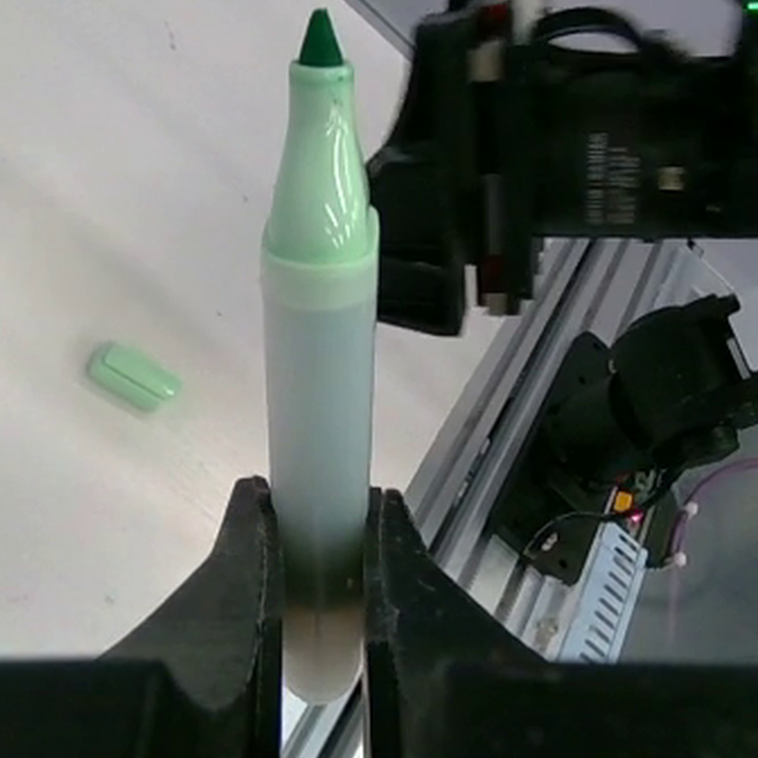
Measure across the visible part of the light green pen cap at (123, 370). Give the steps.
Real size ~ 4.3 cm
Endpoints: (96, 353), (169, 399)
Size in the image = sqrt((169 - 96)**2 + (399 - 353)**2) = 86 px
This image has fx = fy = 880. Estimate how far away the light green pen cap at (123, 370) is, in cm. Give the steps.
Depth = focal length * real size / size in the image = 880 * 4.3 / 86 = 44.0 cm
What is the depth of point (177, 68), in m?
0.574
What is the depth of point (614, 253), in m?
0.736
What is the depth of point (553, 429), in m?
0.578
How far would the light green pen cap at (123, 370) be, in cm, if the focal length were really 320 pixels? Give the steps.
Depth = focal length * real size / size in the image = 320 * 4.3 / 86 = 16.0 cm
